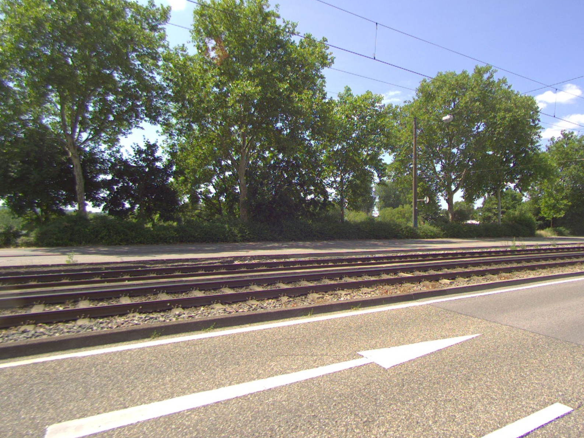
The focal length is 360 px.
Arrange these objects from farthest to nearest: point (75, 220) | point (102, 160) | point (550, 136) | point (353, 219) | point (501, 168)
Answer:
point (550, 136) > point (501, 168) > point (353, 219) > point (102, 160) > point (75, 220)

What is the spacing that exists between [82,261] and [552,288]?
1307 centimetres

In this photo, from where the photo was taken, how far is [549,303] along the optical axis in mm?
6495

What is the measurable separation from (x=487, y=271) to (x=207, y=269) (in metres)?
8.28

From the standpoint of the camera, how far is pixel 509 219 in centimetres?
4616

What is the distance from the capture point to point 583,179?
162 feet

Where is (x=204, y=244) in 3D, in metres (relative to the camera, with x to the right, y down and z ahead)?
(-4.86, 1.39, 20.44)

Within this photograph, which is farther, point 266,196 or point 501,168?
point 501,168

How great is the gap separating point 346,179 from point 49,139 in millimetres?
21109

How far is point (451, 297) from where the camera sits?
7.01m

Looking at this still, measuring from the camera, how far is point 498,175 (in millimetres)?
44206

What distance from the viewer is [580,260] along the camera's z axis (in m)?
13.1

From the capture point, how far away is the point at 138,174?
2392 centimetres

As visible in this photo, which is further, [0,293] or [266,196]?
[266,196]

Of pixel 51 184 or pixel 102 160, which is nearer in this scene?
pixel 51 184

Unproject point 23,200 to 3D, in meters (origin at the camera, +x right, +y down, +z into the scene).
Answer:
(-15.80, -1.03, 21.92)

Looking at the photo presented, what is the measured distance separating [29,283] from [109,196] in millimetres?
17412

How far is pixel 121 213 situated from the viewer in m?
23.9

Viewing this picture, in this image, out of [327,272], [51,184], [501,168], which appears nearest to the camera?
[327,272]

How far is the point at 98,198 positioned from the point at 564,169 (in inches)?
2289

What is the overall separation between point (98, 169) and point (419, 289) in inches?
862

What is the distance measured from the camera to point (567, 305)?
632 cm

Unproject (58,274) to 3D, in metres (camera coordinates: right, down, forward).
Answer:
(-5.85, 1.33, 9.28)
